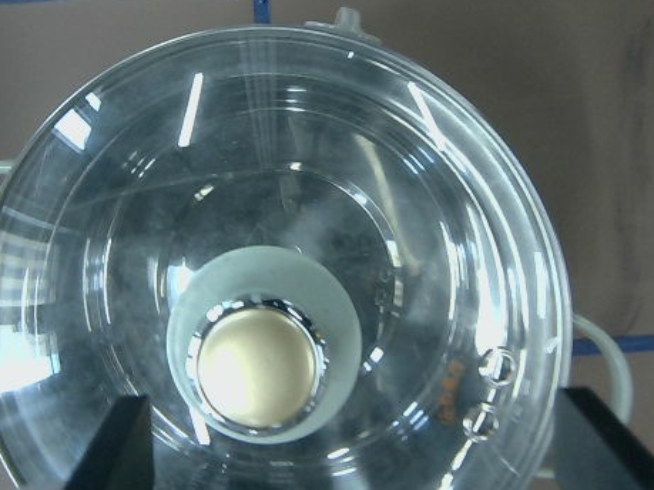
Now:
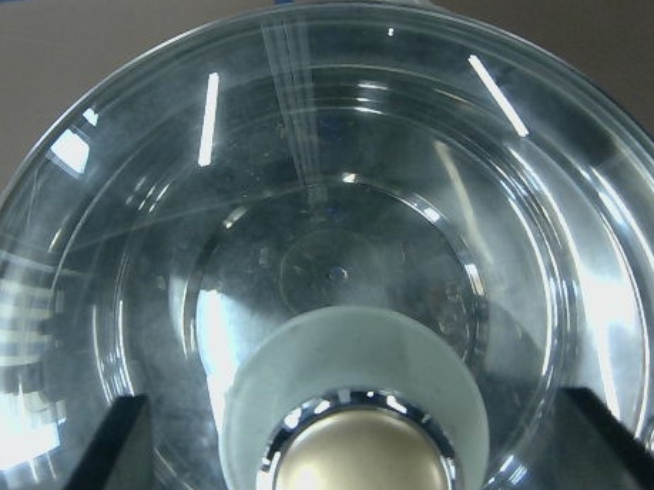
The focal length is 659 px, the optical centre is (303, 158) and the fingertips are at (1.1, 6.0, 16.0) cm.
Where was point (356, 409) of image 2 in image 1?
[264, 308]
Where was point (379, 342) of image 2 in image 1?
[287, 271]
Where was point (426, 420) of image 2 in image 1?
[314, 328]
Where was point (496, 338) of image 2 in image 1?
[407, 306]
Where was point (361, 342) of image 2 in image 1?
[274, 269]
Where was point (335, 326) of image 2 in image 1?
[253, 259]
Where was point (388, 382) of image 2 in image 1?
[290, 297]
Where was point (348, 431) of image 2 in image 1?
[254, 323]
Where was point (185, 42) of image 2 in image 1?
[171, 46]
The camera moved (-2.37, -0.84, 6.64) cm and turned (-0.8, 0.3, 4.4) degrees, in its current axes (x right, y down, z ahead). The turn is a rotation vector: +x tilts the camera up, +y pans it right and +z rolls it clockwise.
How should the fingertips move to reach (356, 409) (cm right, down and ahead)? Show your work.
Same point in image 1: (264, 308)
Lens distortion: small
Without the rotation = (264, 308) rotated by (0.8, -0.3, -4.4) degrees = (272, 301)
Parallax in y = 301 - 409 = -108 px
Pixels from centre = 301 - 158 = 143 px
Depth = (focal length * move down - pixels from centre * move ahead) / parallax = (659 * (-0.84) - 143 * 6.64) / (-108) = (-553.56 - 949.52) / (-108) = -1503.08 / (-108) = 13.9 cm
Right of the camera = (x - centre x) * depth / focal length = (356 - 303) * 13.9 / 659 = 1.1 cm
Down from the camera = (y - centre y) * depth / focal length = (409 - 158) * 13.9 / 659 = 5.3 cm
From the fingertips = (right, down, depth) - fingertips = (1.1, 5.3, 13.9) - (1.1, 6.0, 16.0) = (0.0, -0.7, -2.1) cm
If I closed now, would that point be between the fingertips? yes
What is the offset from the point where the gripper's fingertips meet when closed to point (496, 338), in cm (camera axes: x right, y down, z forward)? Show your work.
Same point in image 1: (407, 306)
Lens distortion: small
Without the rotation = (407, 306) rotated by (0.8, -0.3, -4.4) degrees = (414, 288)
Parallax in x = 414 - 496 = -82 px
Pixels from centre = 414 - 303 = 111 px
Depth = (focal length * move right - pixels from centre * move ahead) / parallax = (659 * (-2.37) - 111 * 6.64) / (-82) = (-1561.83 - 737.04) / (-82) = -2298.87 / (-82) = 28.0 cm
Right of the camera = (x - centre x) * depth / focal length = (496 - 303) * 28.0 / 659 = 8.2 cm
Down from the camera = (y - centre y) * depth / focal length = (338 - 158) * 28.0 / 659 = 7.6 cm
From the fingertips = (right, down, depth) - fingertips = (8.2, 7.6, 28.0) - (1.1, 6.0, 16.0) = (7.1, 1.6, 12.0) cm
If I closed now, would that point be between the fingertips? no
